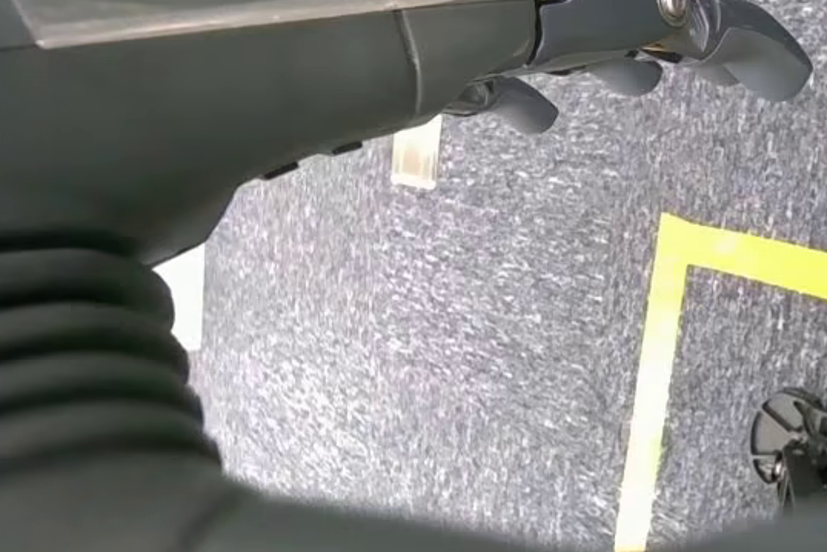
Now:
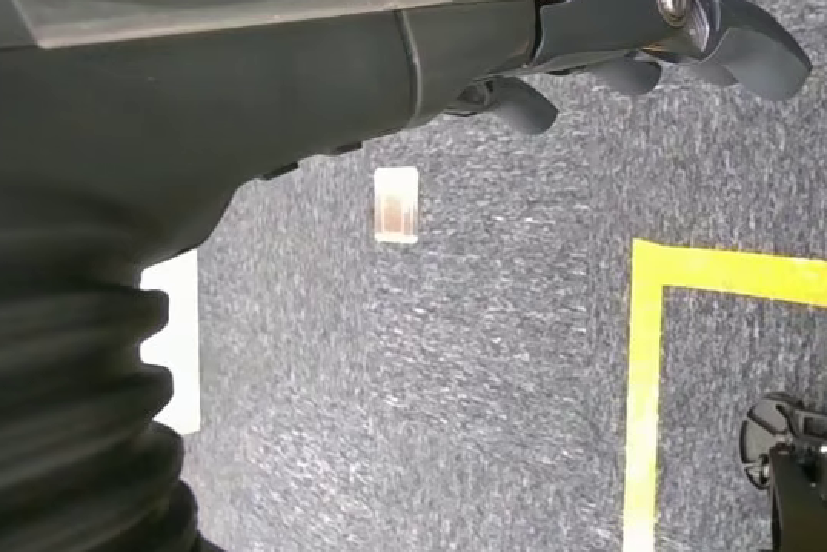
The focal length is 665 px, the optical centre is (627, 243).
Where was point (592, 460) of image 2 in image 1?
[595, 430]
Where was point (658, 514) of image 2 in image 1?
[658, 491]
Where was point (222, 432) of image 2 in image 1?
[222, 354]
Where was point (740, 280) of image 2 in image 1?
[769, 269]
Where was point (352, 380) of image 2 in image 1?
[357, 319]
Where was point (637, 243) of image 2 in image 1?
[665, 217]
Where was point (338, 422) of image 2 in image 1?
[340, 358]
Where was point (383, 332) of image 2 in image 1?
[392, 275]
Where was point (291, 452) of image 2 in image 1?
[290, 382]
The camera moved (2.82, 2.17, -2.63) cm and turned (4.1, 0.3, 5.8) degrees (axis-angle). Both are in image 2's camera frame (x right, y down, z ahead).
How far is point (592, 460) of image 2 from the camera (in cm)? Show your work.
Same point in image 1: (595, 430)
Lens distortion: small
Corrected for the turn = (595, 430) rotated by (-4.1, -0.3, -5.8) degrees = (613, 485)
Disparity in y = 485 - 460 = 25 px
Pixels from centre = 485 - 243 = 242 px
Depth = (focal length × move down - pixels from centre × move ahead) / disparity = (665 × 2.17 - 242 × (-2.63)) / 25 = (1443.05 - (-636.46)) / 25 = 2079.51 / 25 = 83.2 cm
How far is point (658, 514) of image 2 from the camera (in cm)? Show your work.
Same point in image 1: (658, 491)
Lens distortion: small
Corrected for the turn = (658, 491) rotated by (-4.1, -0.3, -5.8) degrees = (683, 542)
Disparity in y = 542 - 514 = 28 px
Pixels from centre = 542 - 243 = 299 px
Depth = (focal length × move down - pixels from centre × move ahead) / disparity = (665 × 2.17 - 299 × (-2.63)) / 28 = (1443.05 - (-786.37)) / 28 = 2229.42 / 28 = 79.6 cm
